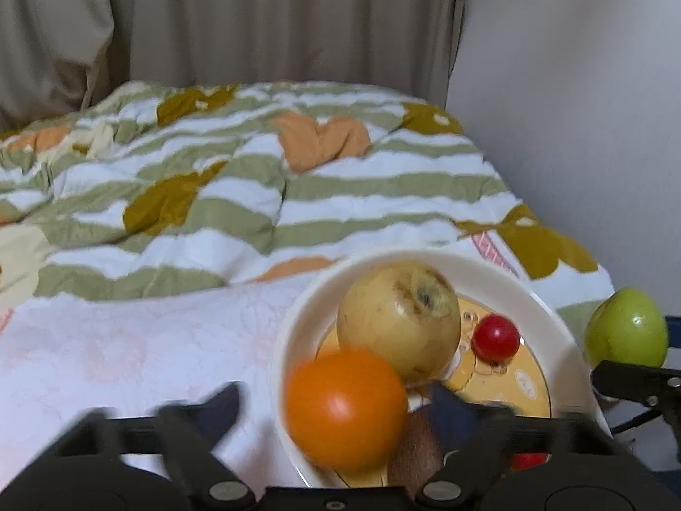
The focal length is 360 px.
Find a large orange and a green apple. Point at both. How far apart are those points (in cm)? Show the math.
Large orange: at (347, 401), depth ≈ 14.7 cm
Green apple: at (626, 329), depth ≈ 13.2 cm
Gap in the image plane ≈ 13.8 cm
Depth gap = 14.7 - 13.2 = 1.5 cm
Distance = sqrt(gap in the image plane^2 + depth gap^2) = sqrt(13.8^2 + 1.5^2) = 13.9 cm
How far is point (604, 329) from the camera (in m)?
0.142
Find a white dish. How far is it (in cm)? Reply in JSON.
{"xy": [481, 280], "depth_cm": 25.0}
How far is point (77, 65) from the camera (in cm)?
70.2
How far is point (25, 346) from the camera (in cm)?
20.5
